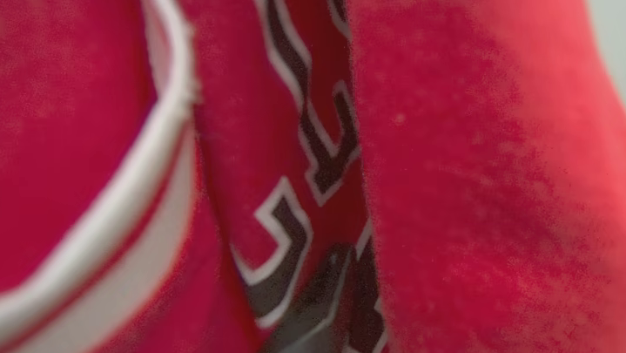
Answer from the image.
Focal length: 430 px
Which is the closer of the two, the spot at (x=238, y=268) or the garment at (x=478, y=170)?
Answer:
the garment at (x=478, y=170)
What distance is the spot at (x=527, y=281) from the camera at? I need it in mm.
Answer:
54 mm
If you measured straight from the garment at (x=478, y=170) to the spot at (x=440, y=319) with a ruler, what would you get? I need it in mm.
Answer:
23 mm
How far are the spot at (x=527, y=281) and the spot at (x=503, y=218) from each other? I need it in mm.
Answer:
10 mm
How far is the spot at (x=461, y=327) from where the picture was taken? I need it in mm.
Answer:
58 mm
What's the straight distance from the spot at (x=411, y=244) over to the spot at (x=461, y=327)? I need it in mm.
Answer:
14 mm
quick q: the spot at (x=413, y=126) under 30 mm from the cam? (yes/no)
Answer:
no
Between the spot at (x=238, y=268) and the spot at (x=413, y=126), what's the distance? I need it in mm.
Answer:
46 mm
